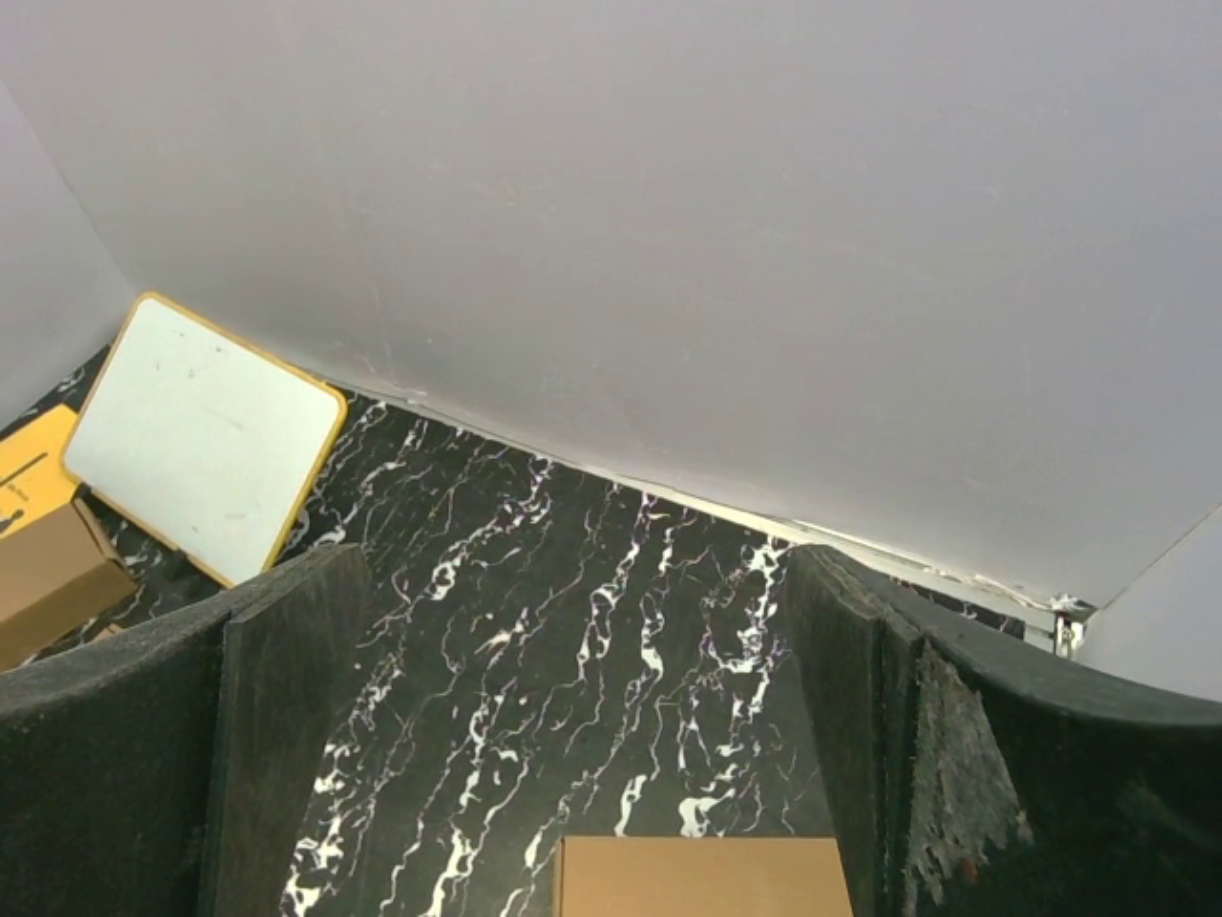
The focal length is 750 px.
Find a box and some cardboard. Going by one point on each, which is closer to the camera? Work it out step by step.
Box: pixel (62, 568), depth ≈ 67.9 cm
Cardboard: pixel (35, 486), depth ≈ 78.1 cm
Compare the depths: 67.9 < 78.1
Answer: box
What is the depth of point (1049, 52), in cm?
42.8
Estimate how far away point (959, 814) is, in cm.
7.8
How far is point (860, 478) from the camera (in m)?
0.728
